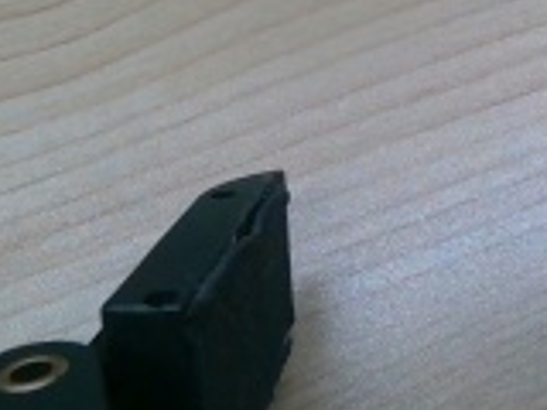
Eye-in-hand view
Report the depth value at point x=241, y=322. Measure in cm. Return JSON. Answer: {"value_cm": 7.6}
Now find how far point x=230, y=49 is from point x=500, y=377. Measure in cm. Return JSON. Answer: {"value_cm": 7.4}
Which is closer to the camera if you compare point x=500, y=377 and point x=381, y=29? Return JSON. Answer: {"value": "point x=500, y=377"}
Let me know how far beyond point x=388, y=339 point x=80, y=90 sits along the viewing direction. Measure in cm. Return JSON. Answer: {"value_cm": 3.2}
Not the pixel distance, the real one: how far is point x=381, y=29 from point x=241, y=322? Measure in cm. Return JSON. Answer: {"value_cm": 7.4}
